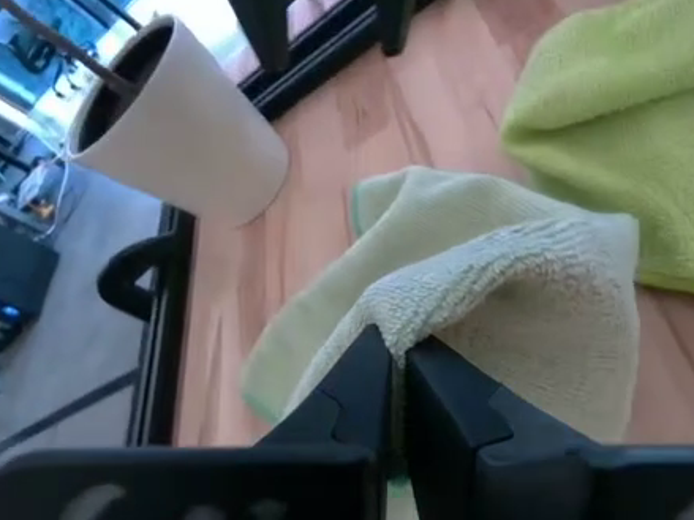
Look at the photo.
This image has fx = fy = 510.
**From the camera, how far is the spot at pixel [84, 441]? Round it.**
7 feet

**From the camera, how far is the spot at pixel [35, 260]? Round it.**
10 feet

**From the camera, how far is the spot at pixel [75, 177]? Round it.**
12 feet

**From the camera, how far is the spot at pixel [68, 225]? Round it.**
11 feet

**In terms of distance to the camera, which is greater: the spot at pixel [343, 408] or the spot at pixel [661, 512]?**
the spot at pixel [343, 408]

